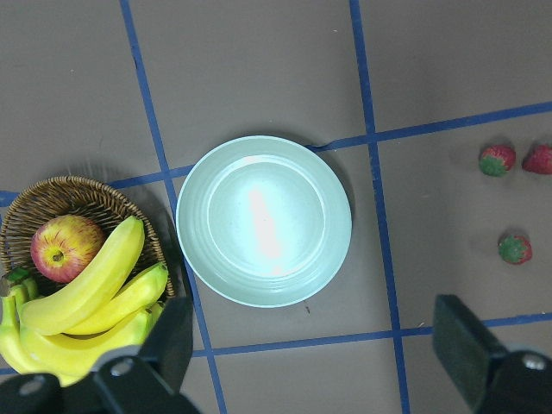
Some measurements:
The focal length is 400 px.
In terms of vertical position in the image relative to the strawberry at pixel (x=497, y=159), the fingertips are further down.
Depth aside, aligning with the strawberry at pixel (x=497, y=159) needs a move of 19.5 centimetres right and 3.3 centimetres up.
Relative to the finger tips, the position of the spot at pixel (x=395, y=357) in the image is lower.
